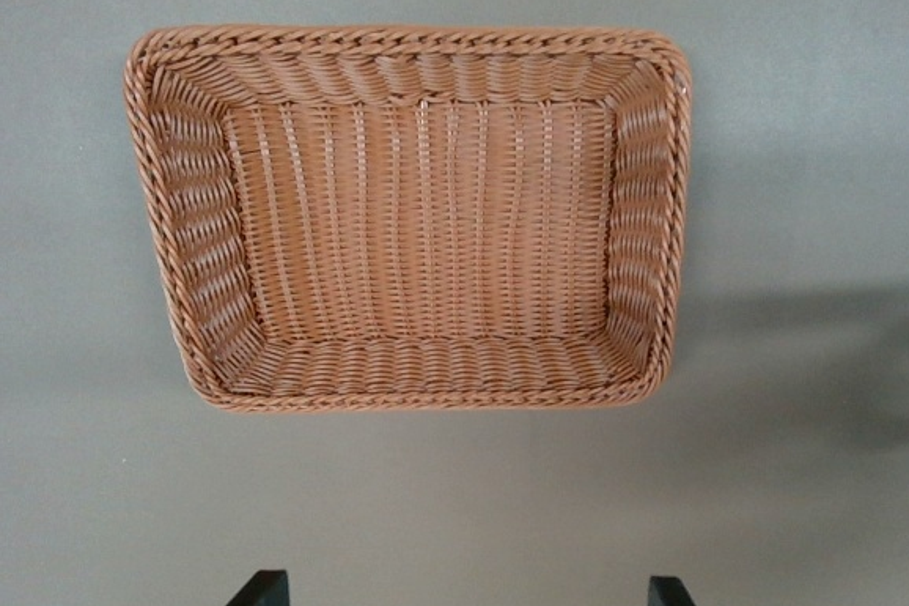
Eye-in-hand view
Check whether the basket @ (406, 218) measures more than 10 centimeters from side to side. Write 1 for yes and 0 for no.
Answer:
1
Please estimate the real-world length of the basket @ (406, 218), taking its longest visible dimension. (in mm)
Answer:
343 millimeters
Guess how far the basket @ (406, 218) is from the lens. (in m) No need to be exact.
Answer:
0.45 meters
